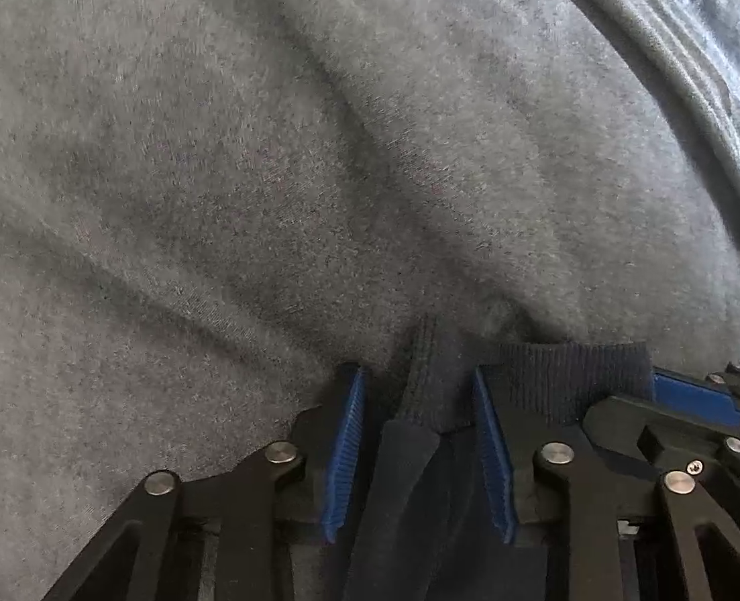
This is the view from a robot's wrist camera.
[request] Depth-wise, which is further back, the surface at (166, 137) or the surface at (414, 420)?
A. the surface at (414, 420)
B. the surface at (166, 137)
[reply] A
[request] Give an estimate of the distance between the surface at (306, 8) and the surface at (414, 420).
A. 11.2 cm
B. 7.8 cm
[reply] A
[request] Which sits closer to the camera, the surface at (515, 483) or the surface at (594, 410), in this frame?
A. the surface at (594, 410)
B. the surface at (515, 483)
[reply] B
